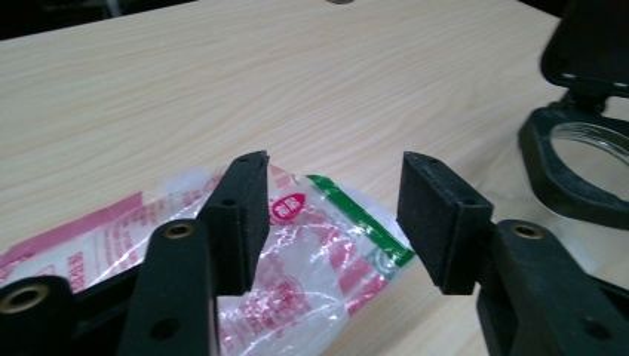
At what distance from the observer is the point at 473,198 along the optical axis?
0.265 ft

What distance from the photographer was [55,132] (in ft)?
0.883

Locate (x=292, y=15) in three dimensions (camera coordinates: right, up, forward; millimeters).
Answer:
(-28, 217, 428)

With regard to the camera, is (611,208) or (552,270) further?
(611,208)

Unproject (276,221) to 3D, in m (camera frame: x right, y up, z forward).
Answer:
(-0.023, -0.026, 0.195)

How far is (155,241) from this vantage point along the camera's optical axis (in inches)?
2.66

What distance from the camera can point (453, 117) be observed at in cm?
31.3

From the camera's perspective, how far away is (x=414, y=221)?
0.101 m

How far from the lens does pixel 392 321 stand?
19.1 cm

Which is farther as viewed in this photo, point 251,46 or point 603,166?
point 251,46

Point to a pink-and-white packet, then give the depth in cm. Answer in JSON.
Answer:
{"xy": [312, 245], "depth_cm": 18.5}

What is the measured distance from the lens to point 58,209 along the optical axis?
224mm

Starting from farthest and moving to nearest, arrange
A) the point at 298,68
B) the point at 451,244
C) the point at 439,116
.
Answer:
the point at 298,68
the point at 439,116
the point at 451,244

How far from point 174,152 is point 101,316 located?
22.0 centimetres

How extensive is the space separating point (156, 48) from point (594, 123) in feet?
1.314

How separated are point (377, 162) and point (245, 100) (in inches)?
5.55

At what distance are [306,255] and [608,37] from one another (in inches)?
8.21

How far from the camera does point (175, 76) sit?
1.077 ft
